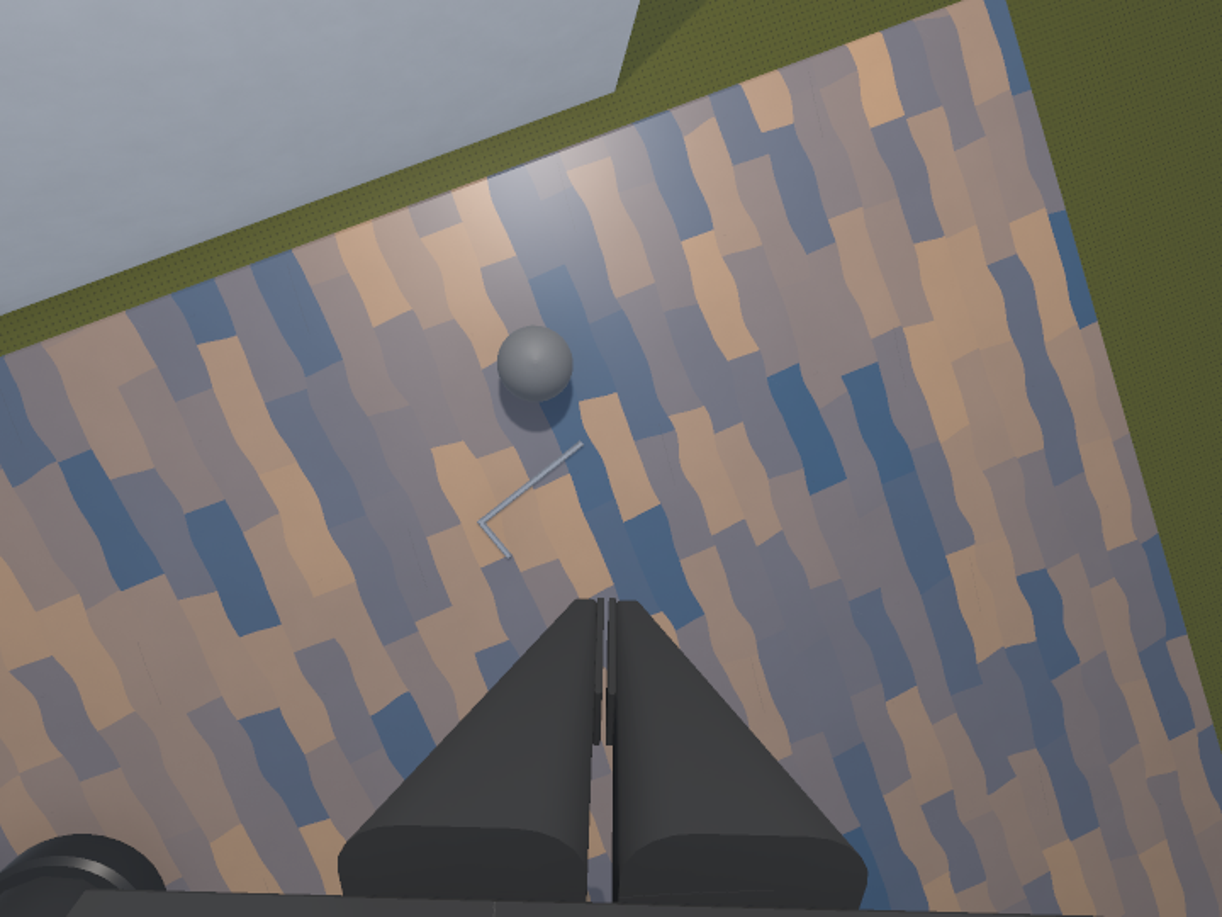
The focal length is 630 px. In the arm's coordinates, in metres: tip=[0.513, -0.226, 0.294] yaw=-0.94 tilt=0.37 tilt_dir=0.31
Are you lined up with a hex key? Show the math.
Hex key: at (518, 493)
Where the gripper would land: (557, 484)
Error right in the image ≈ -0.021 m
Error up in the image ≈ -0.005 m
Image right, in the arm's axes = (cos(yaw), sin(yaw)) = (cos(-0.94), sin(-0.94)) = (0.590, -0.808)
Image up, in the arm's axes = (-sin(yaw), cos(yaw)) = (0.808, 0.590)
Move = error right × image right + error up × image up = -0.021 × (0.590, -0.808) + (-0.005) × (0.808, 0.590) = (-0.016, 0.014) m
New position = tip + move = (0.513, -0.226) + (-0.016, 0.014) = (0.497, -0.212) m
Distance to move = √((-0.016)² + 0.014²) = 0.021 m
Lined up (within 0.02 m)? 0.021 ≥ 0.02, so no
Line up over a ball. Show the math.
Ball: at (535, 364)
Where the gripper would land: (557, 484)
Error right in the image ≈ -0.014 m
Error up in the image ≈ 0.065 m
Image right, in the arm's axes = (cos(yaw), sin(yaw)) = (cos(-0.94), sin(-0.94)) = (0.590, -0.808)
Image up, in the arm's axes = (-sin(yaw), cos(yaw)) = (0.808, 0.590)
Move = error right × image right + error up × image up = -0.014 × (0.590, -0.808) + 0.065 × (0.808, 0.590) = (0.044, 0.050) m
New position = tip + move = (0.513, -0.226) + (0.044, 0.050) = (0.557, -0.176) m
Distance to move = √(0.044² + 0.050²) = 0.067 m
Lined up before moving (within 0.02 m)? 0.067 ≥ 0.02, so no
